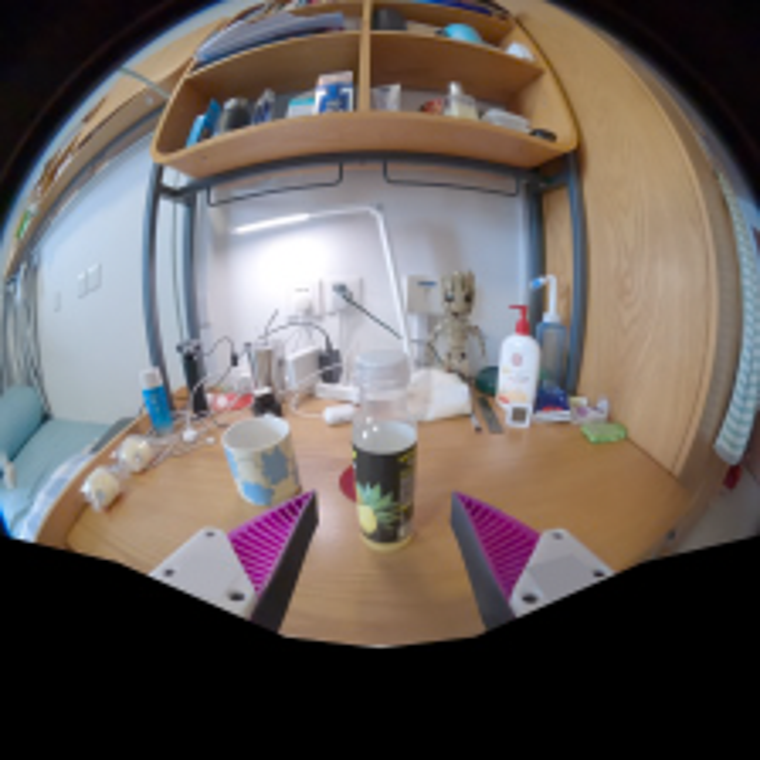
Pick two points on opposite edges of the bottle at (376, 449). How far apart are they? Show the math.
True span ≈ 4.4 cm
Opposite edges: (354, 449), (415, 449)
Apparent span = 415 − 354 = 61 px
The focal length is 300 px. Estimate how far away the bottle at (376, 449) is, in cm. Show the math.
Distance = focal length × true span / apparent span = 300 × 4.4 / 61 = 21.6 cm
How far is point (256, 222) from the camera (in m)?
0.59
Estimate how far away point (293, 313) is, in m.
0.66
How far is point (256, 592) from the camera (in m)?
0.06
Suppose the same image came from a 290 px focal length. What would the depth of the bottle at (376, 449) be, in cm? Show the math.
Distance = focal length × true span / apparent span = 290 × 4.4 / 61 = 20.9 cm
